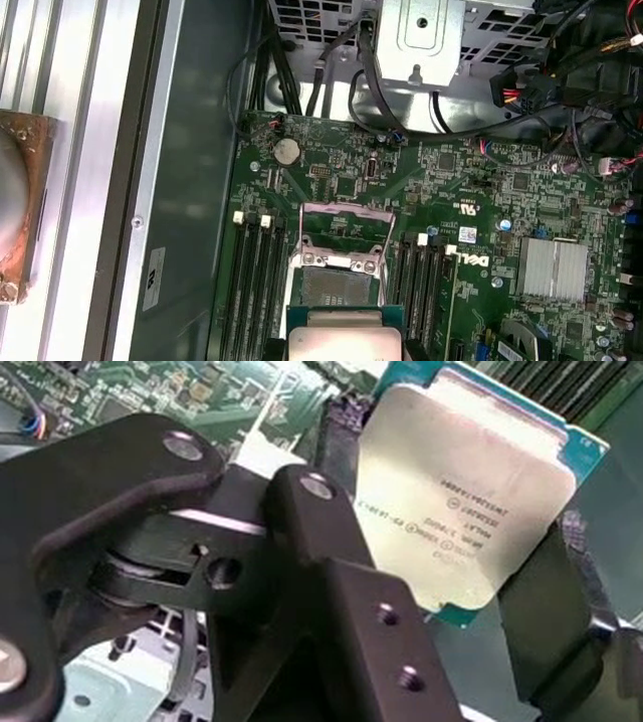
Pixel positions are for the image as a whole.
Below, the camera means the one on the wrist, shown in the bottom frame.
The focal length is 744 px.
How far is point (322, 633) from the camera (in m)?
0.084
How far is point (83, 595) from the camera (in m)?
0.099
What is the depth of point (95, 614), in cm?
10.0
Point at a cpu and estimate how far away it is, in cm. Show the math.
Pixel: (469, 500)
Opposite edges: (358, 438), (541, 540)
Apparent size = √((541 − 358)² + (540 − 438)²) = 210 px
Physical size ≈ 4.3 cm
Distance from the camera = focal length × physical size / apparent size = 744 × 4.3 / 210 = 15.2 cm
